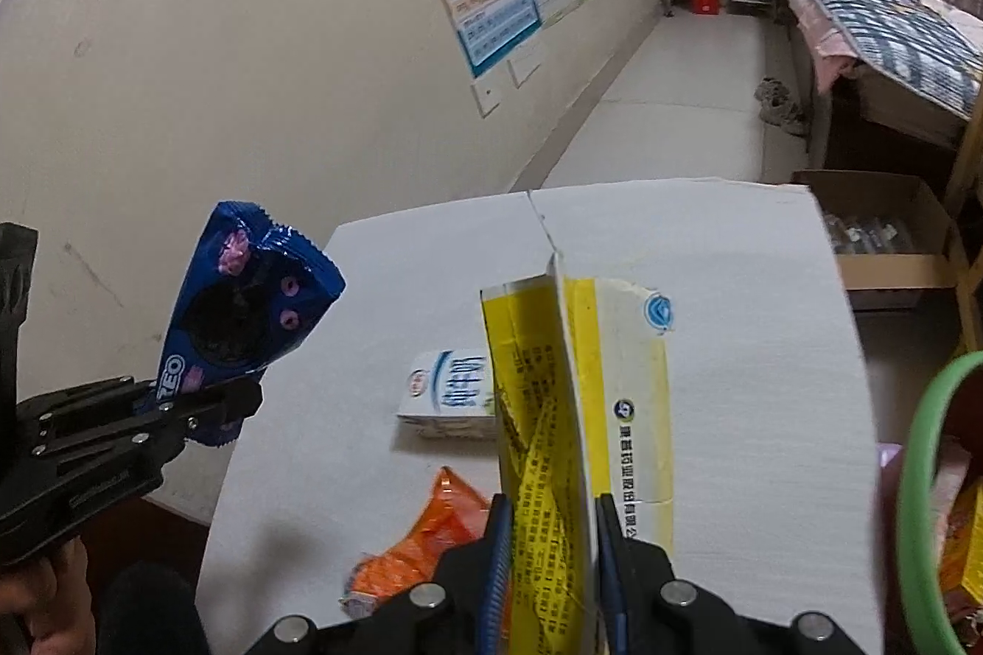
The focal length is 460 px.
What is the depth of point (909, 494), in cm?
19.7
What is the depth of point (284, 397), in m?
0.39
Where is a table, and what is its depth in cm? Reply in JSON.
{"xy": [741, 286], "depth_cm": 32.4}
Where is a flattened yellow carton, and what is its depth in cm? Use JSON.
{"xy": [579, 434], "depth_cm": 10.2}
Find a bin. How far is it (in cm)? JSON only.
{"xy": [918, 463], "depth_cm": 19.8}
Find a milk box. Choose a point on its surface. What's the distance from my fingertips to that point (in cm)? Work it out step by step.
Where the fingertips would meet: pixel (557, 521), depth ≈ 12.9 cm
Milk box: pixel (450, 393), depth ≈ 29.2 cm
Forward = object depth - fingertip depth = 29.2 - 12.9 = 16.3 cm
Right of the fingertips ≈ -6.9 cm
Down from the fingertips ≈ -3.8 cm
Straight-line distance = √(forward² + right² + down²) = √(16.3² + (-6.9)² + (-3.8)²) = 18.1 cm
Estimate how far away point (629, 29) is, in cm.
148.8
